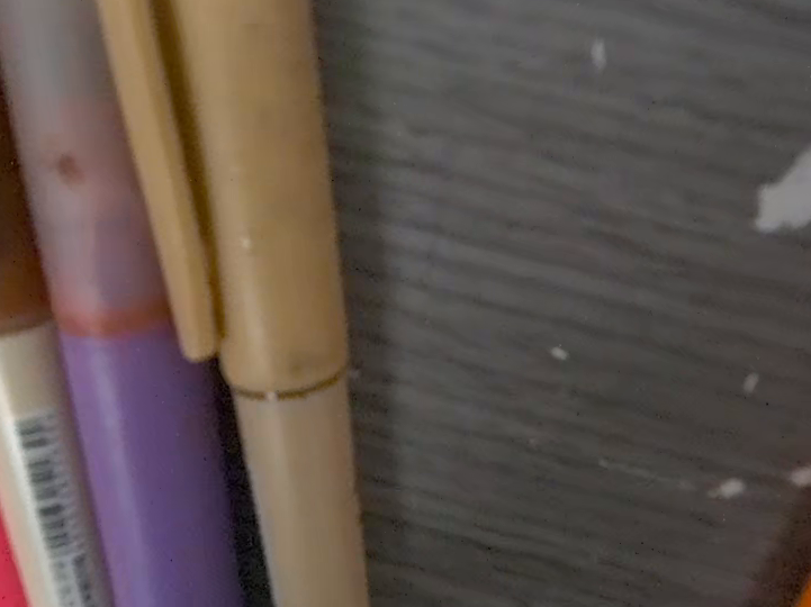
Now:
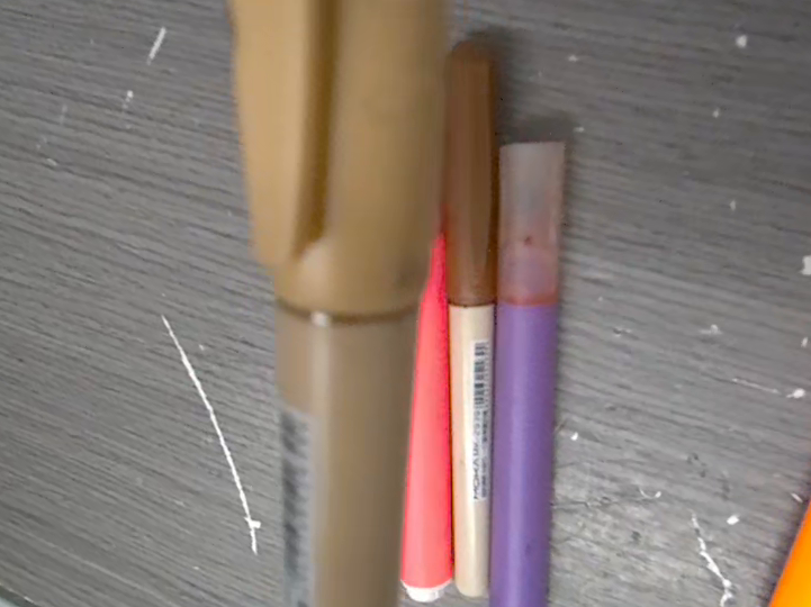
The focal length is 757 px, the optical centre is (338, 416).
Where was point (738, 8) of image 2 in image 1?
out of view
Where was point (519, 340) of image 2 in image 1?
[110, 415]
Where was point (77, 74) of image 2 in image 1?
out of view
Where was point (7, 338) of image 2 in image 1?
out of view
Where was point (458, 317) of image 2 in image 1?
out of view
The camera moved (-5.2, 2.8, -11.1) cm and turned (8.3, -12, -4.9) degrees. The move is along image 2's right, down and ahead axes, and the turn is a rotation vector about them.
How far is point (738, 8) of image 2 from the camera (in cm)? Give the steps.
In image 1: out of view, so can't triangulate
Depth by eye ≈ 16.6 cm
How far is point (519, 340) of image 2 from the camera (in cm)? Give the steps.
In image 1: (110, 415)
Lens distortion: small
With the camera's turn undone = (110, 415) rotated by (-8.3, 12, 4.9) degrees = (270, 511)
Shift in x = 270 − 519 = -249 px
Pixels from centre = 270 − 338 = -68 px
Depth = (focal length × move right − pixels from centre × move ahead) / shift = (757 × (-5.2) − (-68) × (-11.1)) / (-249) = (-3936.4 − 754.8) / (-249) = -4691.2 / (-249) = 18.8 cm
